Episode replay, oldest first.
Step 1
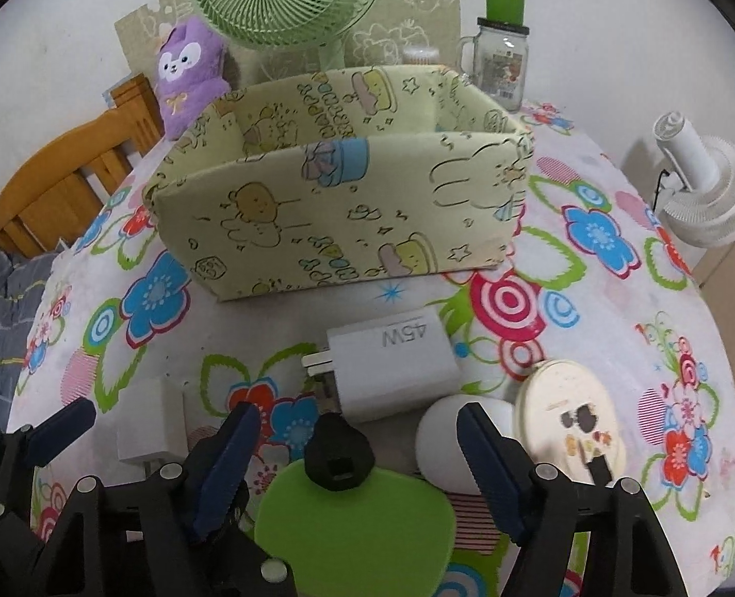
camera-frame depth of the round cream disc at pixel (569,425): 118 millimeters.
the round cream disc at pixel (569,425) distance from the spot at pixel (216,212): 193 millimeters.
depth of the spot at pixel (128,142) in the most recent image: 472 millimeters.
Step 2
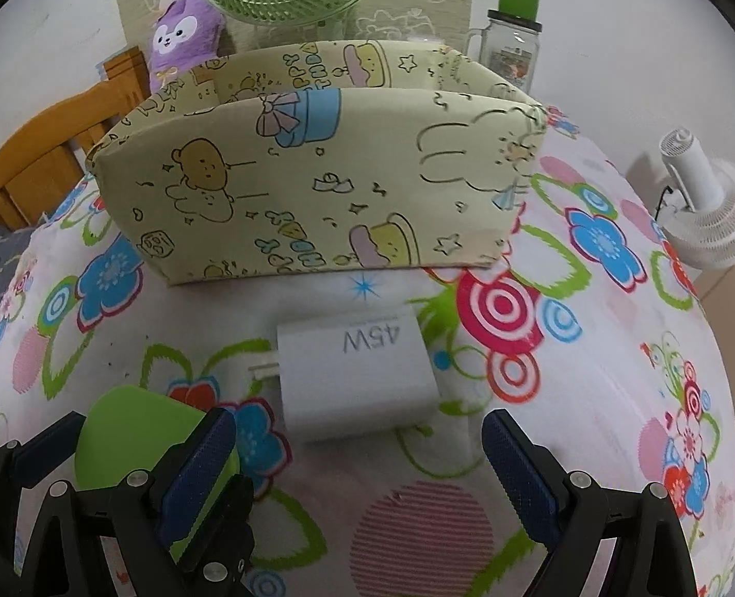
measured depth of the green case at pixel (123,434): 100 millimeters.
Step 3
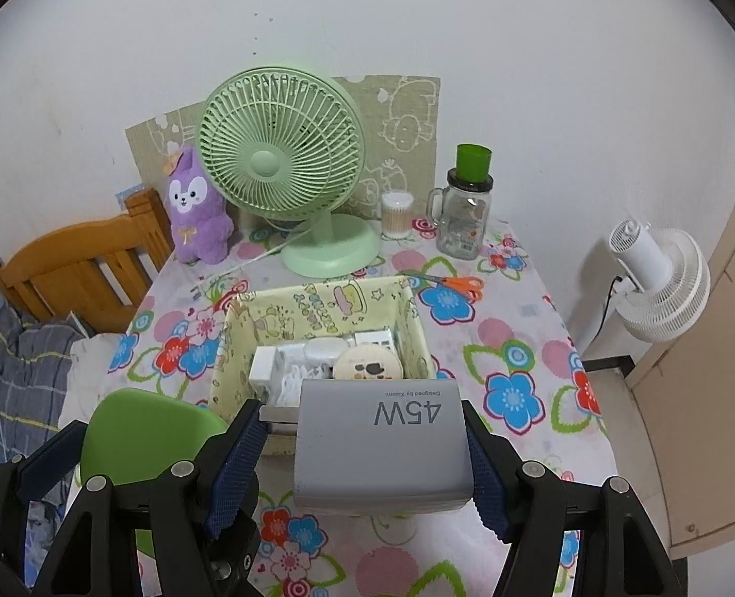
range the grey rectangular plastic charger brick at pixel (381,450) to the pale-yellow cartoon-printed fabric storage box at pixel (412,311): 224 millimeters.
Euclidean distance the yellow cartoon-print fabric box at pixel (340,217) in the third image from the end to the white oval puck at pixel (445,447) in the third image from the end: 116 millimeters.
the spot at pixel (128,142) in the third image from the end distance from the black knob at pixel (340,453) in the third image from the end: 728 millimeters.
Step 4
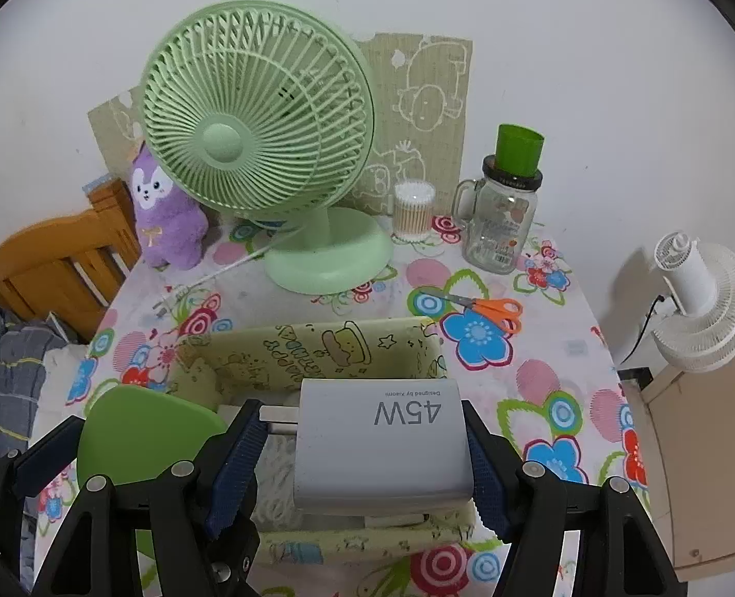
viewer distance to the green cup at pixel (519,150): 281 millimeters.
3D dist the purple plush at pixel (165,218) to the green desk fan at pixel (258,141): 266 millimeters.
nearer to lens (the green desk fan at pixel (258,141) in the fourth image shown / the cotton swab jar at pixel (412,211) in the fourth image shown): The green desk fan.
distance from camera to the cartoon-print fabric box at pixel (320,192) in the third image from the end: 119 millimeters.
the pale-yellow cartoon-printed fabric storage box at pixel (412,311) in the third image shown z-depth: 307 millimeters.
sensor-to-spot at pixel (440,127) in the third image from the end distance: 98 millimeters.
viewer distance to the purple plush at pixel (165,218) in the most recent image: 371 millimeters.
